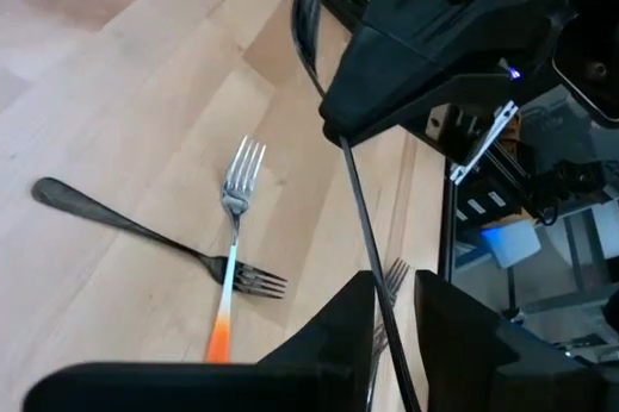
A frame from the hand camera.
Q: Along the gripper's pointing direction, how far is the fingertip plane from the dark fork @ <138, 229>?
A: 14.9 cm
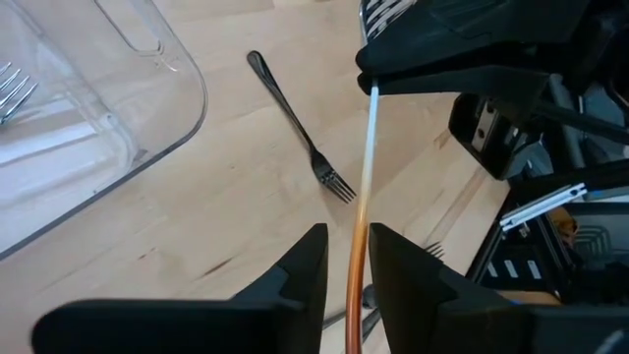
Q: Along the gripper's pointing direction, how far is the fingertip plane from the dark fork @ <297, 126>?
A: 22.6 cm
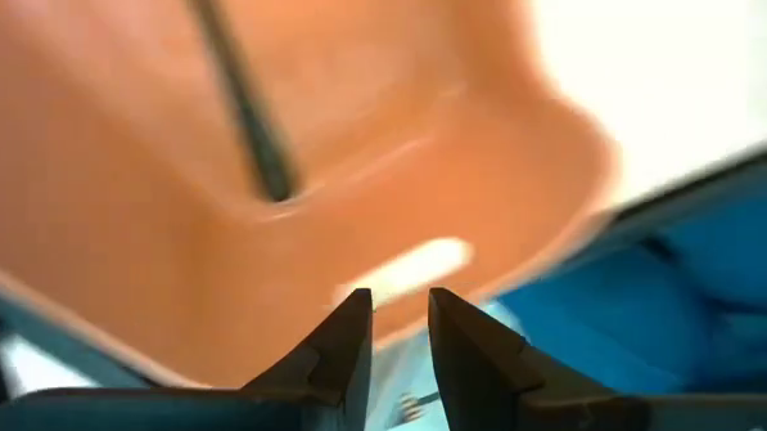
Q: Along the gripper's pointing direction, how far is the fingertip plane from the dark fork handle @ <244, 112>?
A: 7.0 cm
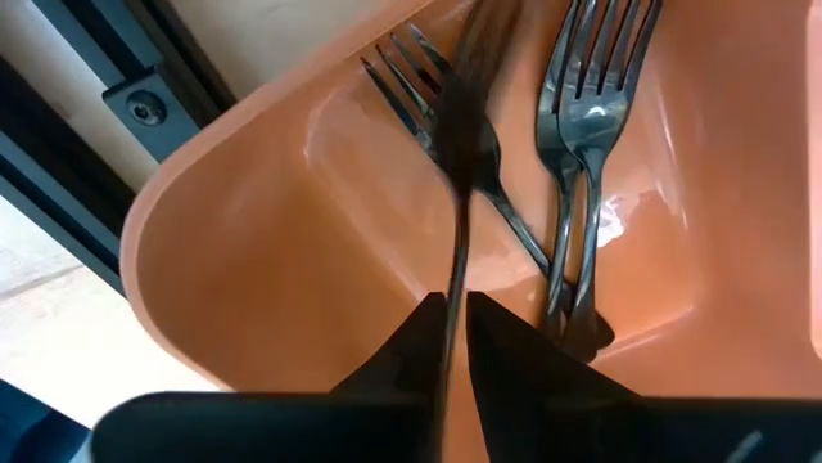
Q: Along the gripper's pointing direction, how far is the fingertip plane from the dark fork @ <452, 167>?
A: 5.5 cm
